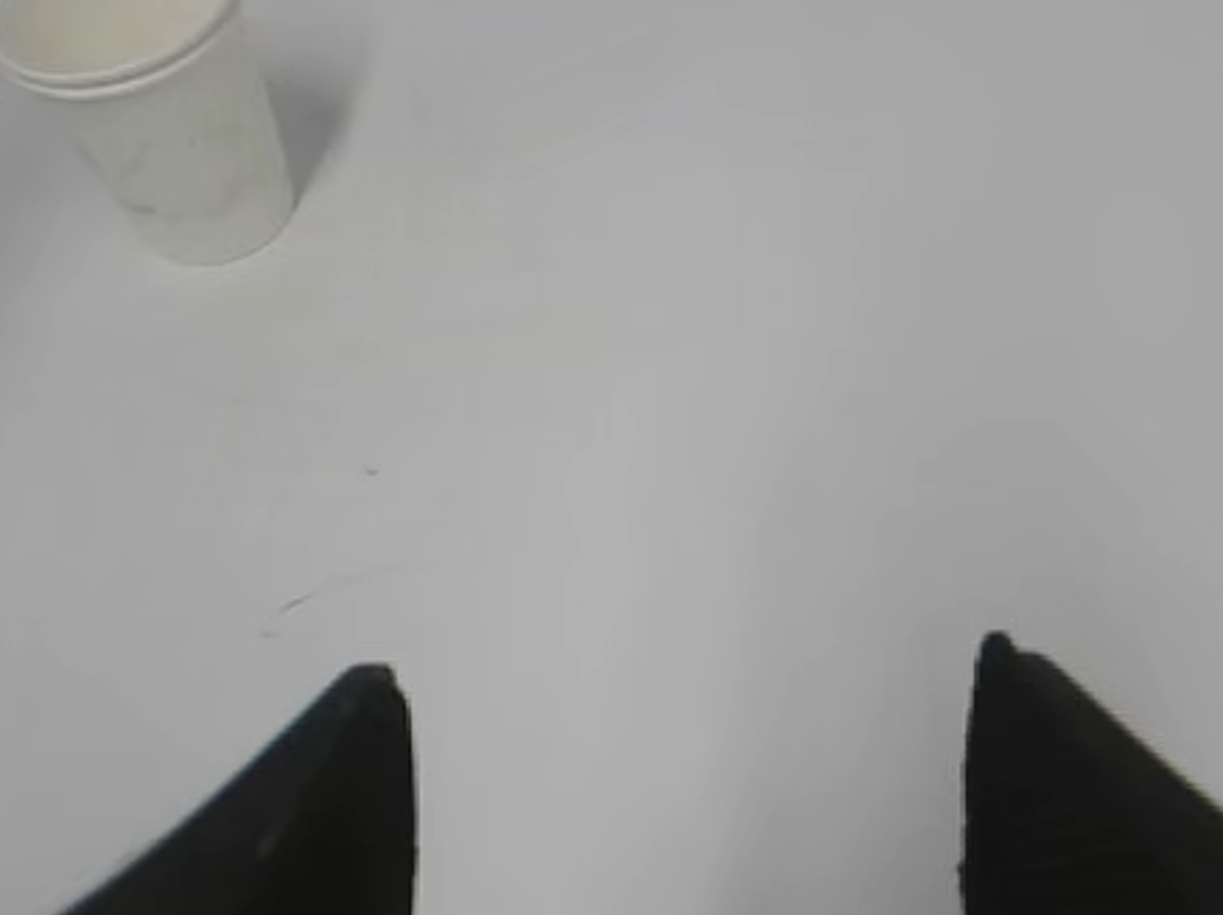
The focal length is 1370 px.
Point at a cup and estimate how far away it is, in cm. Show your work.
Position in the image: (149, 88)
Endpoints: (84, 156), (244, 20)
Size in the image = sqrt((244 - 84)^2 + (156 - 20)^2) = 210 px
Actual size ≈ 6.4 cm
Distance = focal length * actual size / size in the image = 1370 * 6.4 / 210 = 41.8 cm
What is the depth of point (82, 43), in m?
0.432
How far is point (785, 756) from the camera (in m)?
0.351
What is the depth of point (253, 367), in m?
0.438
